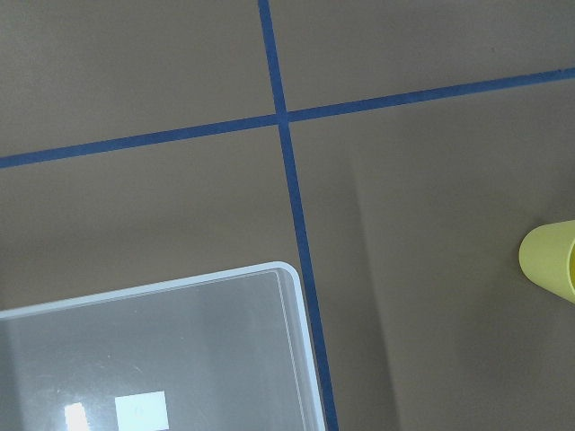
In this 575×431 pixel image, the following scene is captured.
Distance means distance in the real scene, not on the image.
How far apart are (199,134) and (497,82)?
0.920 ft

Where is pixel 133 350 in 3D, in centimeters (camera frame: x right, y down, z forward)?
(-13.9, 11.9, 37.5)

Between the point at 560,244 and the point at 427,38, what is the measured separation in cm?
21.5

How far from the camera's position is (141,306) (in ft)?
1.234

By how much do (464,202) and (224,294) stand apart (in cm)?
23.6

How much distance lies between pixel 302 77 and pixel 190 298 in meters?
0.226

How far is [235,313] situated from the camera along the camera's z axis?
37.8 centimetres

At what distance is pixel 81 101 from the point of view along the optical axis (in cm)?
37.8

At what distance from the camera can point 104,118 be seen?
14.91 inches

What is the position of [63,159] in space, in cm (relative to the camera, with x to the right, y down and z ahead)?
(-20.3, -5.3, 37.7)

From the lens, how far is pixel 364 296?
0.382 meters

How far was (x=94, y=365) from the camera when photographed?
0.374m

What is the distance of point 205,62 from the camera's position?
0.382m

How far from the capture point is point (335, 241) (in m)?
0.383

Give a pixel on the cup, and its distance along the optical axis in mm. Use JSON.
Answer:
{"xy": [552, 260], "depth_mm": 331}
